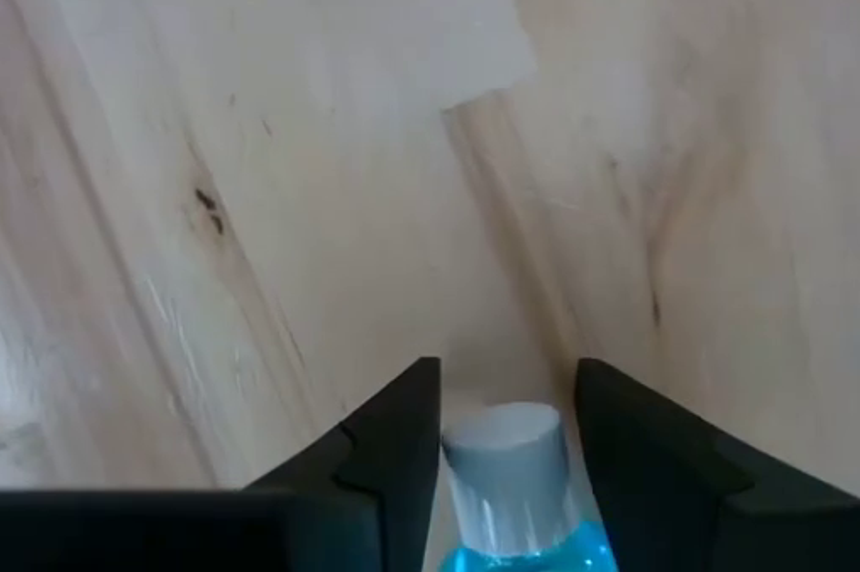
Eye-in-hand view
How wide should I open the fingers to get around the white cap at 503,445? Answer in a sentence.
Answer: It measures about 22 mm.
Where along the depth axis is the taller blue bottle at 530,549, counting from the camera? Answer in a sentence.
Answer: Its depth is about 99 mm.
